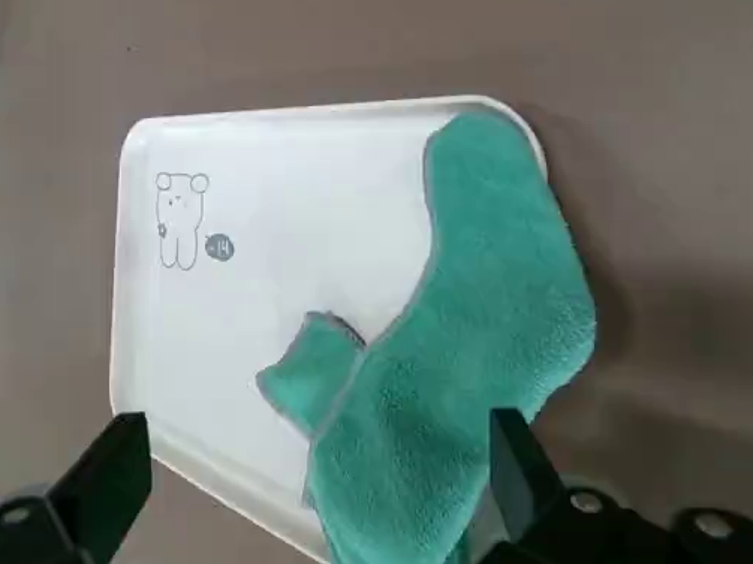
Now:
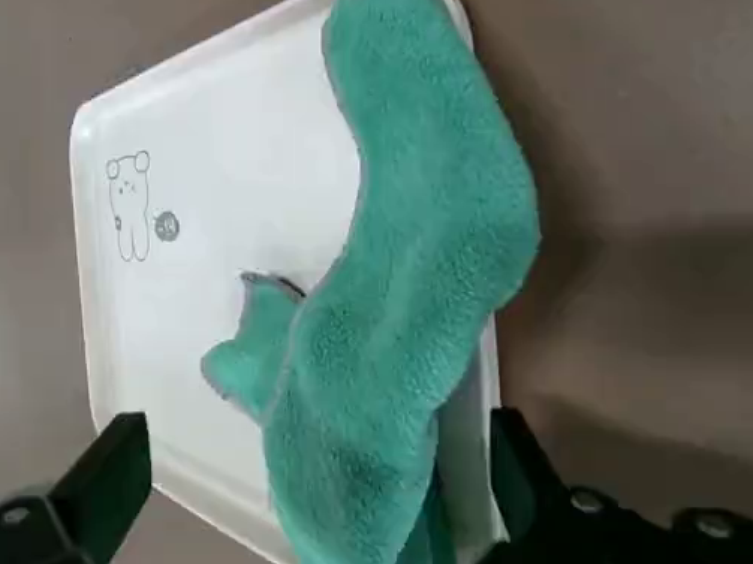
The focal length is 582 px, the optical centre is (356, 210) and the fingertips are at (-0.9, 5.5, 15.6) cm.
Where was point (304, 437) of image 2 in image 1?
[362, 459]
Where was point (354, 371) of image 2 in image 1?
[420, 417]
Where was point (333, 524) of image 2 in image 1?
[395, 532]
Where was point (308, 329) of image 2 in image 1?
[373, 374]
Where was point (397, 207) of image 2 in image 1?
[471, 294]
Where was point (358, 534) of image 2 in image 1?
[424, 543]
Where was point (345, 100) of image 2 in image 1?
[434, 204]
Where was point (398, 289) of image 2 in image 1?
[468, 362]
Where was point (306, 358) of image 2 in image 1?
[372, 397]
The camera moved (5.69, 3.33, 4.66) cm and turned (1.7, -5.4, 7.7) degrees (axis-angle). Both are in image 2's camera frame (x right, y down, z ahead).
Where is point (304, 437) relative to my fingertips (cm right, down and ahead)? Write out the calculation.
Match in image 1: (362, 459)
Lens distortion: small
With the camera's turn undone = (362, 459) rotated by (-1.7, 5.4, -7.7) degrees = (453, 475)
Parallax in x = 453 - 304 = 149 px
Pixels from centre = 453 - 356 = 97 px
Depth = (focal length · move right - pixels from centre · move ahead) / parallax = (582 · 5.69 - 97 · 4.66) / 149 = (3311.58 - 452.02) / 149 = 2859.56 / 149 = 19.2 cm
Right of the camera = (x - centre x) · depth / focal length = (304 - 356) · 19.2 / 582 = -1.7 cm
Down from the camera = (y - centre y) · depth / focal length = (437 - 210) · 19.2 / 582 = 7.5 cm
From the fingertips = (right, down, depth) - fingertips = (-1.7, 7.5, 19.2) - (-0.9, 5.5, 15.6) = (-0.8, 2.0, 3.6) cm
Between the fingers? no
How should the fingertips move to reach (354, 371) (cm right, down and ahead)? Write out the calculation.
Match in image 1: (420, 417)
Lens distortion: small
With the camera's turn undone = (420, 417) rotated by (-1.7, 5.4, -7.7) degrees = (506, 426)
Parallax in x = 506 - 354 = 152 px
Pixels from centre = 506 - 356 = 150 px
Depth = (focal length · move right - pixels from centre · move ahead) / parallax = (582 · 5.69 - 150 · 4.66) / 152 = (3311.58 - 699) / 152 = 2612.58 / 152 = 17.2 cm
Right of the camera = (x - centre x) · depth / focal length = (354 - 356) · 17.2 / 582 = -0.1 cm
Down from the camera = (y - centre y) · depth / focal length = (371 - 210) · 17.2 / 582 = 4.8 cm
From the fingertips = (right, down, depth) - fingertips = (-0.1, 4.8, 17.2) - (-0.9, 5.5, 15.6) = (0.8, -0.7, 1.6) cm
Between the fingers? no
